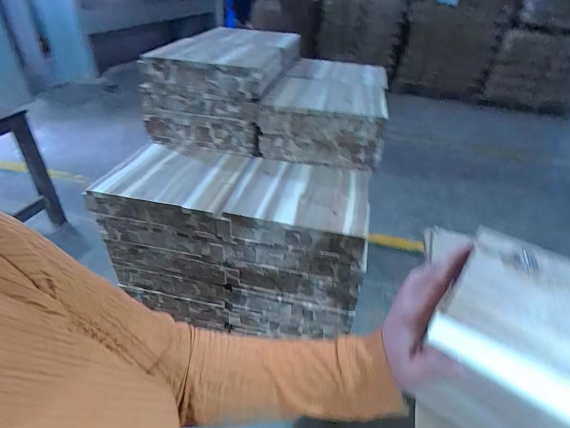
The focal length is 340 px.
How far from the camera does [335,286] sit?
1008 millimetres

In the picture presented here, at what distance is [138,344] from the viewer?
28.4 cm

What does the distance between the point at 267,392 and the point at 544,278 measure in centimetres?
25.4

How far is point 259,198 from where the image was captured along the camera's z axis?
3.346 feet

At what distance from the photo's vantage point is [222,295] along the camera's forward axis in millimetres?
1114

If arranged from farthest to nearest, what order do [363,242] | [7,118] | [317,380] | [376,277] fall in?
[376,277]
[7,118]
[363,242]
[317,380]

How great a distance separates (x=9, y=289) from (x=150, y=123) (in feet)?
3.509

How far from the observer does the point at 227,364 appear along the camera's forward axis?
1.102ft

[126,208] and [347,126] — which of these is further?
[347,126]

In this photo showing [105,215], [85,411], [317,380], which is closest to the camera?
[85,411]

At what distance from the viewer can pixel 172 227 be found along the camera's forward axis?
3.202ft

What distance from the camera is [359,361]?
12.55 inches

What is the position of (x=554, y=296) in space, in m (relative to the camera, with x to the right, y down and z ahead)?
(0.190, 0.058, 0.238)

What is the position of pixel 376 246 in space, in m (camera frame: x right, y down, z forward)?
(0.570, 0.206, 2.110)

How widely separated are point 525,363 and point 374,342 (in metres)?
0.131

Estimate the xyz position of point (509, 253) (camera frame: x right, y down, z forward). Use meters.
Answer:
(0.171, 0.030, 0.257)

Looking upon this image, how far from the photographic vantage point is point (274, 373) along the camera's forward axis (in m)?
0.329

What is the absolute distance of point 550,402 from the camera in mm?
208

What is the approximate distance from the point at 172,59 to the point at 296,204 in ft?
1.860

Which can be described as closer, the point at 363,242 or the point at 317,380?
the point at 317,380

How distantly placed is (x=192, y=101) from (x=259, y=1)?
149.1cm

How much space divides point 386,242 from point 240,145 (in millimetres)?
1352

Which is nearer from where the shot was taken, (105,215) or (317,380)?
(317,380)
